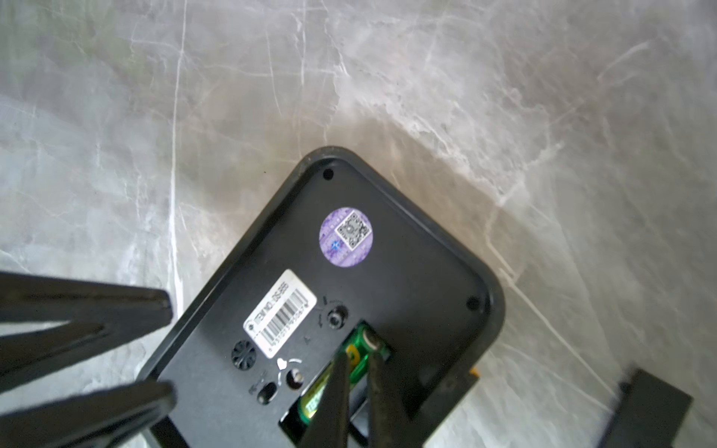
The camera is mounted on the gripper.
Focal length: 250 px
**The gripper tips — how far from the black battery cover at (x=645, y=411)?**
Around 12.5 centimetres

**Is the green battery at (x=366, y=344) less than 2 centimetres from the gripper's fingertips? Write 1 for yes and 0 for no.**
1

